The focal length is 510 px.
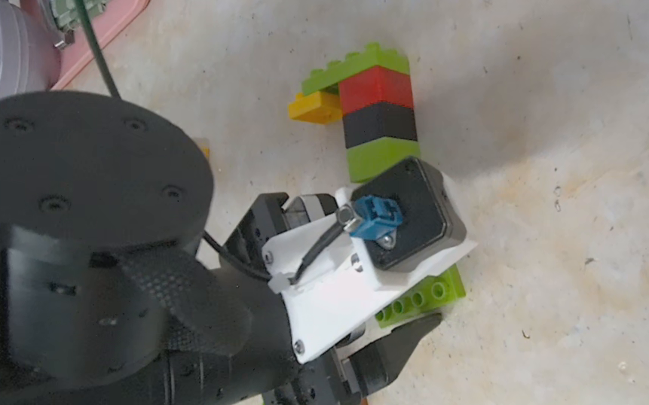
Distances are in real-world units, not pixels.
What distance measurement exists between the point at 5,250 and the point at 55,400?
0.064 meters

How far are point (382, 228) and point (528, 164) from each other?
11.3 cm

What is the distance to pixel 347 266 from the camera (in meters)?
0.199

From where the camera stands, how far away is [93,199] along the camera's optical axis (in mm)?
127

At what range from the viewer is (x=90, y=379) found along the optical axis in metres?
0.147

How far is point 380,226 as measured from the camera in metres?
0.183

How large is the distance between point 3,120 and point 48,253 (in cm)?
3.5

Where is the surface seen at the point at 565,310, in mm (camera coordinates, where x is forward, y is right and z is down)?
(238, 123, 52)

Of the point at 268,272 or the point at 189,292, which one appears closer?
the point at 189,292

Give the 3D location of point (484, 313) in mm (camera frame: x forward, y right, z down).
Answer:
(273, 91, 59)

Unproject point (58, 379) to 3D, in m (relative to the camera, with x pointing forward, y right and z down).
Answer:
(0.146, -0.066, 0.043)

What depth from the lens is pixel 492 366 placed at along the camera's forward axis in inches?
10.63

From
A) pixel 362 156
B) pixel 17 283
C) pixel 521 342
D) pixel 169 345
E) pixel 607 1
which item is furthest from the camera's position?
pixel 362 156

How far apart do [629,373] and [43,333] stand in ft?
0.754

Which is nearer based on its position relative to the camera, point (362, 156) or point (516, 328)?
point (516, 328)

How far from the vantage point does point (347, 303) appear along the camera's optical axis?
0.203m

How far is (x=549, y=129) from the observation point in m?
0.243

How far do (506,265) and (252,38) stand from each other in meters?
0.270

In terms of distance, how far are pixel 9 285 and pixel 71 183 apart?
2.6 centimetres

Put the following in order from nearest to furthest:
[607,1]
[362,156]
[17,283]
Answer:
1. [17,283]
2. [607,1]
3. [362,156]

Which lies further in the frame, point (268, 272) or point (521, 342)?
point (521, 342)

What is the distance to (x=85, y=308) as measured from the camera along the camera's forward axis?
132 millimetres

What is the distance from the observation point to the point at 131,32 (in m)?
0.567
